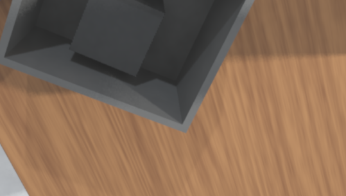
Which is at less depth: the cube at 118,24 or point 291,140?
It's the cube at 118,24.

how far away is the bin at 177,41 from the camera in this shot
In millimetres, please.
It's 366 millimetres away.

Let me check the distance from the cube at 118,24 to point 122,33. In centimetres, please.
Roughly 0.7 centimetres in a straight line.

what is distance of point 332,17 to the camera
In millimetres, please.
368 millimetres, roughly.

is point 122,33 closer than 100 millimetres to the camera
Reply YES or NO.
NO

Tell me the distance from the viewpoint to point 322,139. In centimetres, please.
Looks like 41.9 centimetres.

